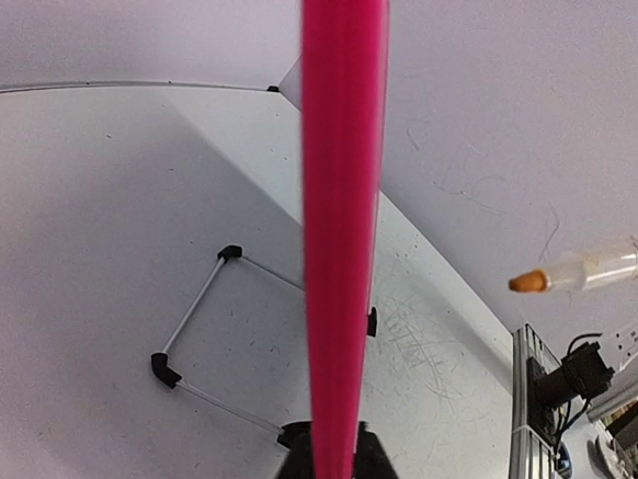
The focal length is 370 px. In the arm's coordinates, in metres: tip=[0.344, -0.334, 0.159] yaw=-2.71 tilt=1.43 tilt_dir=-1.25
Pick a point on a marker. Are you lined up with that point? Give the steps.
Marker: at (631, 251)
Where the gripper would land, going straight down: (342, 445)
Gap right in the picture ≈ 0.011 m
Gap up in the picture ≈ 0.005 m
Picture right, in the arm's axes = (cos(yaw), sin(yaw)) = (cos(-2.71), sin(-2.71)) = (-0.908, -0.418)
Picture up, in the arm's axes = (-sin(yaw), cos(yaw)) = (0.418, -0.908)
Move = gap right × picture right + gap up × picture up = 0.011 × (-0.908, -0.418) + 0.005 × (0.418, -0.908) = (-0.008, -0.009) m
Target = tip + move = (0.344, -0.334) + (-0.008, -0.009) = (0.336, -0.343) m
Length of the move = √((-0.008)² + (-0.009)²) = 0.012 m
Lined up (within 0.02 m)? 0.012 < 0.02, so yes
